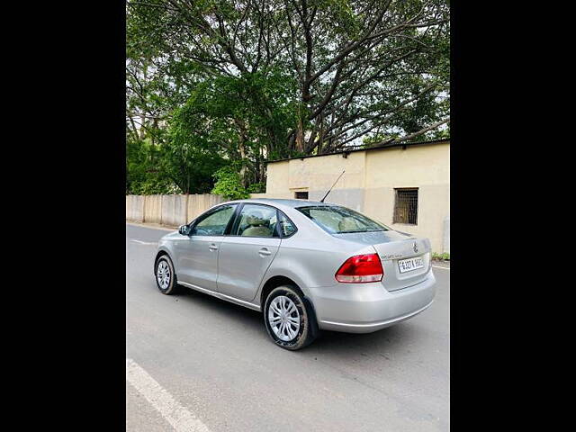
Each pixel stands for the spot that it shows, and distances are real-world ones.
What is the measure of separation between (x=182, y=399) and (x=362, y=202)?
1009cm

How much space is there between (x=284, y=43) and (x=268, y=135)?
4416mm

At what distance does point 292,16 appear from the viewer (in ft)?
50.6

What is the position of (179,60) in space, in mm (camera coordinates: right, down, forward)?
(-4948, -7083, 15766)

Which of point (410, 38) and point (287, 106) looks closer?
point (410, 38)

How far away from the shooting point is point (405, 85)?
17.2 metres

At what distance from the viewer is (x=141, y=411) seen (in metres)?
2.42

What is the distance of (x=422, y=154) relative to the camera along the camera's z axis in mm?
10453

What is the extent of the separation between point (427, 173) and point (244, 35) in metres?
10.9

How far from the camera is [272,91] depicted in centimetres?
1509

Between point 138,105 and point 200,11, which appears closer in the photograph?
point 200,11

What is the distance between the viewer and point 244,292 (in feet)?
12.9

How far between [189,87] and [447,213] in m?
13.2

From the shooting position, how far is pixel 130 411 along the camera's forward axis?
7.99 feet

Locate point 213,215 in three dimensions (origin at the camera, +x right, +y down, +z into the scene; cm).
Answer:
(-102, -1, 477)

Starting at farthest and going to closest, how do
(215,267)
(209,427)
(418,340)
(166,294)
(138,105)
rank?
(138,105) > (166,294) > (215,267) > (418,340) > (209,427)

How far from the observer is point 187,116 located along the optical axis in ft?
50.5

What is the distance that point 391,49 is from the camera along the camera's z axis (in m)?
15.2

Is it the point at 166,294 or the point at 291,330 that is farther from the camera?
the point at 166,294

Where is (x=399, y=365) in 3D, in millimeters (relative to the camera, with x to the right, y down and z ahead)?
(1009, 1361, 3139)

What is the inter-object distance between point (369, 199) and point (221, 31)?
31.3ft

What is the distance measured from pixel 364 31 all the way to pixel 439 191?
789cm

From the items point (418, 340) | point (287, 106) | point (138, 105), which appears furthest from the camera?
point (138, 105)
